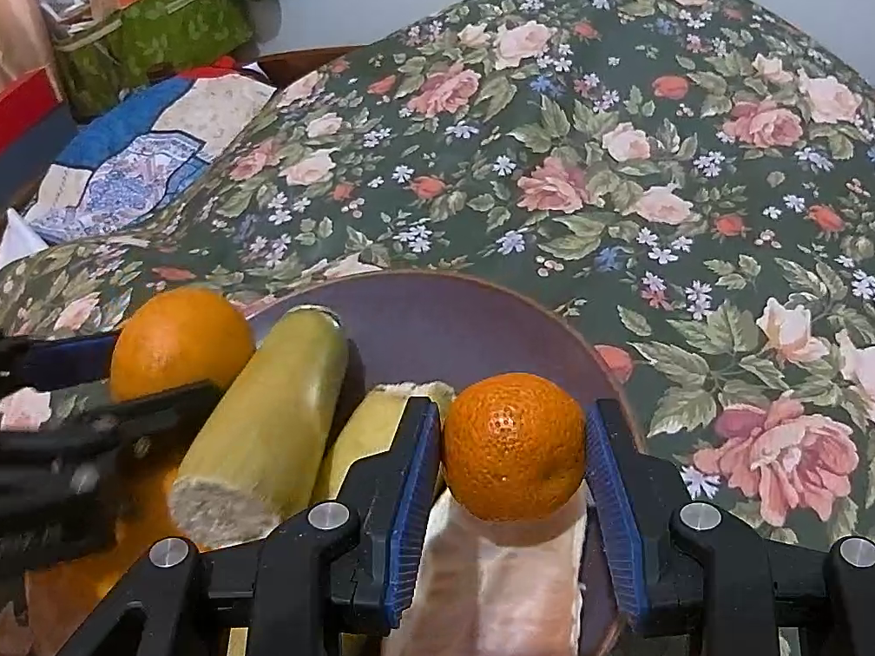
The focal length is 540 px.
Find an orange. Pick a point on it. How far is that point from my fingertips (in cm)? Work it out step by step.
Where the fingertips would meet: pixel (511, 434), depth ≈ 12.9 cm
Orange: pixel (516, 432), depth ≈ 11.0 cm
Forward = object depth - fingertip depth = 11.0 - 12.9 = -1.9 cm
Right of the fingertips ≈ 0.1 cm
Down from the fingertips ≈ -0.6 cm
Straight-line distance = sqrt(forward^2 + right^2 + down^2) = sqrt((-1.9)^2 + 0.1^2 + (-0.6)^2) = 2.0 cm
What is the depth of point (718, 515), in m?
0.07
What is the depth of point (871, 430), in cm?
16.6
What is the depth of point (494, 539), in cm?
13.3
